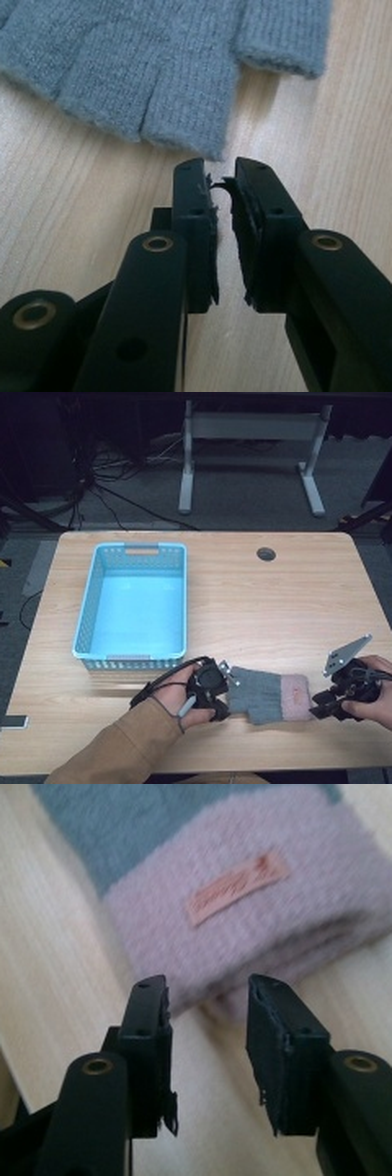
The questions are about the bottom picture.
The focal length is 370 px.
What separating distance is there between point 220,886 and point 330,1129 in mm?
75

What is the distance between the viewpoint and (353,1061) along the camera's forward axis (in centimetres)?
7.1

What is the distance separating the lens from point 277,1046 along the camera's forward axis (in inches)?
3.01

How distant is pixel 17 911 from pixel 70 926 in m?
0.028

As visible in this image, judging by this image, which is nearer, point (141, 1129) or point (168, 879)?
point (141, 1129)

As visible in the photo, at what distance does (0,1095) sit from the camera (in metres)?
0.204

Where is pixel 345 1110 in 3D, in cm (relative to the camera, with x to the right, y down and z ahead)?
(2.5, 2.2, 6.2)

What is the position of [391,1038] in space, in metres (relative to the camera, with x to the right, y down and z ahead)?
(0.071, 0.021, 0.137)

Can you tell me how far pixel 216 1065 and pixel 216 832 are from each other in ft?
0.279

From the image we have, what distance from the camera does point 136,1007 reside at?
3.28 inches

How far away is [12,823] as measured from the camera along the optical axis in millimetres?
169

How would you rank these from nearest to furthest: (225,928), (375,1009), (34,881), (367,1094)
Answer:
(367,1094), (225,928), (375,1009), (34,881)

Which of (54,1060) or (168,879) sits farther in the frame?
(54,1060)

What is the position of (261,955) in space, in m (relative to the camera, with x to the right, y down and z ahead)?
(0.019, -0.007, 0.111)

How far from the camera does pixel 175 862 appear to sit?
12.5 centimetres

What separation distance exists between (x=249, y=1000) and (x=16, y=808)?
15.2 centimetres

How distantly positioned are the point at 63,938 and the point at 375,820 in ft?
0.447

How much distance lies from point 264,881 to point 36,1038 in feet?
0.375

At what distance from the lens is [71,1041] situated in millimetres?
153

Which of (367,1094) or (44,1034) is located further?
(44,1034)

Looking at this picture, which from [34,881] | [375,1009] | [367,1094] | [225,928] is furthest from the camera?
[34,881]

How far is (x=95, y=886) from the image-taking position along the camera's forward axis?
155mm

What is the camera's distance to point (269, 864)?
4.40 inches
